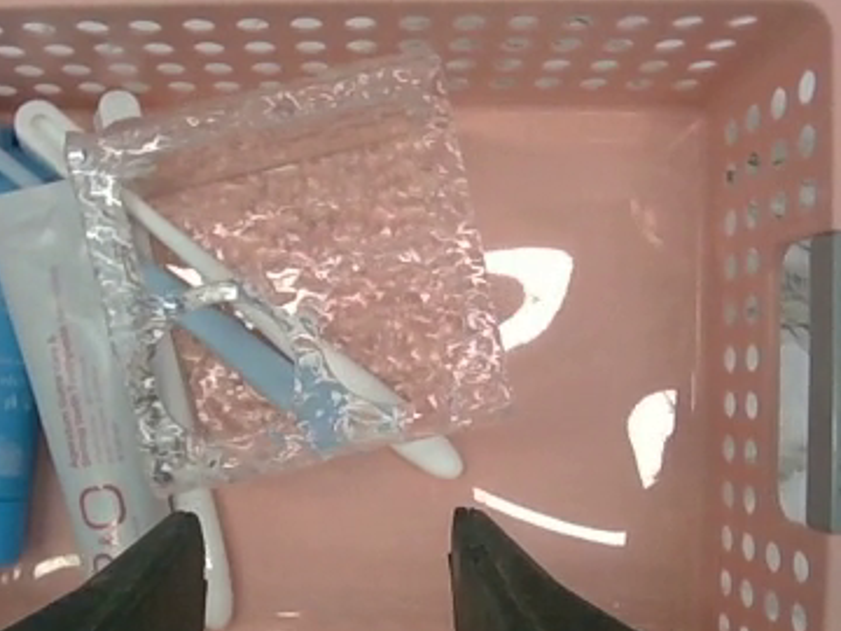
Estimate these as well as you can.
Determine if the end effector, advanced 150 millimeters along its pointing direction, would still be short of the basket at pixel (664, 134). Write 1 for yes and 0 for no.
1
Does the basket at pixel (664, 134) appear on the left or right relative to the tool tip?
In the photo, the basket at pixel (664, 134) is found to the right of the gripper.
